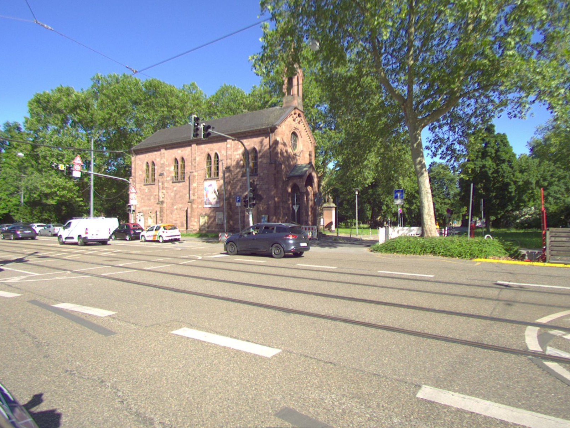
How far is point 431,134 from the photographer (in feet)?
74.5

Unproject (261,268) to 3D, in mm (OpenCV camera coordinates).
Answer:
(-838, 1883, 12642)

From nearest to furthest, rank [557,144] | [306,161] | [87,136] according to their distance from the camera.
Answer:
[306,161]
[87,136]
[557,144]

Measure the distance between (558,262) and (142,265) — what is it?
15.9 metres

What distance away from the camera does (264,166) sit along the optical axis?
32.0 m

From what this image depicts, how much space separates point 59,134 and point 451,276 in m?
58.9

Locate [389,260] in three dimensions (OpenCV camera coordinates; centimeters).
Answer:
(480, 205, 1638)

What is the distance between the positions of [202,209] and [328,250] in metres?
18.8

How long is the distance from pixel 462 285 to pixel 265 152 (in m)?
24.9

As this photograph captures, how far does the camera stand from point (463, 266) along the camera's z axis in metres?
14.0

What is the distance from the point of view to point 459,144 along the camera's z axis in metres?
20.6

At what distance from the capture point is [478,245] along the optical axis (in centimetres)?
1534

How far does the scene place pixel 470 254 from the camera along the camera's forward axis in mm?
15140

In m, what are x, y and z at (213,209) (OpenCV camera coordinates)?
(-7.01, -0.45, 34.67)

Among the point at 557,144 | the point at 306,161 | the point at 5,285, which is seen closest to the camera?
the point at 5,285

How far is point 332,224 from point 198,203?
16085 millimetres

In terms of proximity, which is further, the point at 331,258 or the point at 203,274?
the point at 331,258

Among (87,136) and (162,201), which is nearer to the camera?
(162,201)

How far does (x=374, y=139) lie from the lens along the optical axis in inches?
927

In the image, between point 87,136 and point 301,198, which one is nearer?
point 301,198

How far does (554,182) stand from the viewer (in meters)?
53.5

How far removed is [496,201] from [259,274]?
1809 inches

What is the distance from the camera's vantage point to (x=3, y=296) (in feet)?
25.2
